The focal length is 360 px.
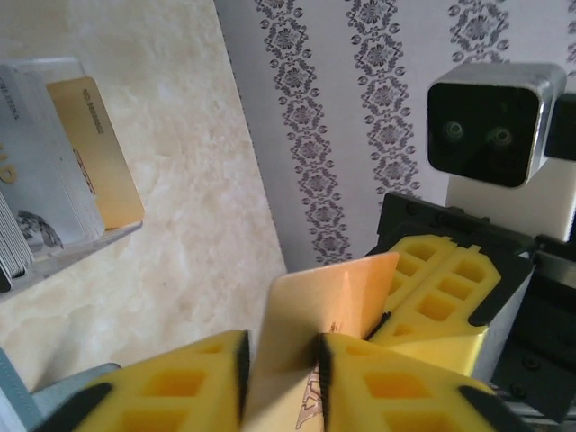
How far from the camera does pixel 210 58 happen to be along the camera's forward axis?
0.464 metres

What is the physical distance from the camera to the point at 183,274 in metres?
0.360

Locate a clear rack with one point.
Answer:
(99, 243)

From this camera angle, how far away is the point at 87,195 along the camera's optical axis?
186 millimetres

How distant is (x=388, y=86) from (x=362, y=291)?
1.644 ft

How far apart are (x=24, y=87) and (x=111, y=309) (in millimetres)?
171

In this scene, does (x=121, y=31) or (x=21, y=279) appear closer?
(x=21, y=279)

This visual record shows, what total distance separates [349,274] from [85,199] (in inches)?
6.06

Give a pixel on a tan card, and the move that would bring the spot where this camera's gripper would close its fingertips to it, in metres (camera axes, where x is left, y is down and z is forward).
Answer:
(333, 298), offset (-0.012, -0.014, -0.005)

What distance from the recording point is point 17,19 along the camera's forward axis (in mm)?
230

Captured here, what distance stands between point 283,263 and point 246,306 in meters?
0.156

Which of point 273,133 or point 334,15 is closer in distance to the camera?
point 334,15

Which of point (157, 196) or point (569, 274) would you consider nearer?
point (569, 274)

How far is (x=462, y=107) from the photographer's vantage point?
0.135 m

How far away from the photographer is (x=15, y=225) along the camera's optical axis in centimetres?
16.0

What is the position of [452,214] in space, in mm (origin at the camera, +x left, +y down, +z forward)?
(-78, -2, 161)

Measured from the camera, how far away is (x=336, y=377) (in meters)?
0.072

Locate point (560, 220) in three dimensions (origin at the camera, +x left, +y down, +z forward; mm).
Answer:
(-115, 1, 144)

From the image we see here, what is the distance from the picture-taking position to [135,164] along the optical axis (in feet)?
1.035
